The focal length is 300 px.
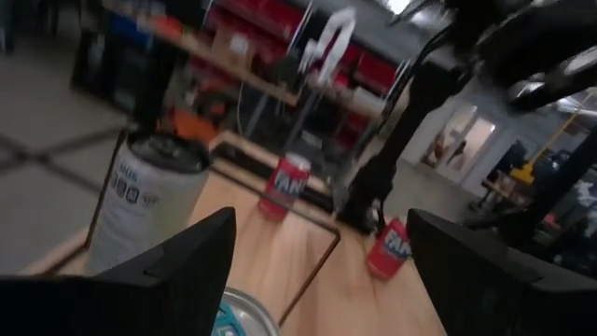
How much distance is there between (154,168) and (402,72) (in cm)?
399.4

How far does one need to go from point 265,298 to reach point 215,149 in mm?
412

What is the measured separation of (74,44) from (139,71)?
5.147ft

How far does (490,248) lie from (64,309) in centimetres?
8.4

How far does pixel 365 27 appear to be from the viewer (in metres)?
4.27

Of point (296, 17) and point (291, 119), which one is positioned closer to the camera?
point (291, 119)

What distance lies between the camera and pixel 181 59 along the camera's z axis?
124.36 inches

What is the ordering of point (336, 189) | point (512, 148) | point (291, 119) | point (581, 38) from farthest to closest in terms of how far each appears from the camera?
point (512, 148)
point (291, 119)
point (336, 189)
point (581, 38)

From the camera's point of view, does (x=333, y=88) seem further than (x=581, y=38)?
Yes

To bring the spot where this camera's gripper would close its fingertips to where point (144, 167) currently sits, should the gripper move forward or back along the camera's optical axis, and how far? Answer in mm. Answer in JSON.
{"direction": "forward", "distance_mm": 63}

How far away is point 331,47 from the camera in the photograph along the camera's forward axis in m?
2.45

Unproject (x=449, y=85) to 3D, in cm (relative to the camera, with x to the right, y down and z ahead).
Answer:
(25.6, -14.7, 51.7)

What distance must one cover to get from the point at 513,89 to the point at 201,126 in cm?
227.8

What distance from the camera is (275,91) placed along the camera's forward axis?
8.523ft

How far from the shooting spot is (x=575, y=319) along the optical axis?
5.1cm

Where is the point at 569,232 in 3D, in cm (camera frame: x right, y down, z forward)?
(340.3, 78.5, 378.0)

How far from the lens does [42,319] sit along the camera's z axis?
3.5cm

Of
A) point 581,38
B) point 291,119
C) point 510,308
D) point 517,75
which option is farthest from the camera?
point 291,119

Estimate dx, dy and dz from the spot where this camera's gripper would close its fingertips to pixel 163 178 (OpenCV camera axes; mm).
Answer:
(-90, -14, 66)

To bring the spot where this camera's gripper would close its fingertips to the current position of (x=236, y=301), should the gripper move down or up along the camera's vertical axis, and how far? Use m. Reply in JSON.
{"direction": "down", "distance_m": 0.136}

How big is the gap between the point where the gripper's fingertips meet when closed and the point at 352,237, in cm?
60.7

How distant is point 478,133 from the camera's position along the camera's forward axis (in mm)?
4928

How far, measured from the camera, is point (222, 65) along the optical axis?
2.46m

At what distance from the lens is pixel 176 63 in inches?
119.38

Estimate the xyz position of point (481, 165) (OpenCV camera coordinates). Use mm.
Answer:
(2997, -84, 4957)

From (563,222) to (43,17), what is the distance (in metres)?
6.45

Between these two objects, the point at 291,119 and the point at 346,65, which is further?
the point at 346,65
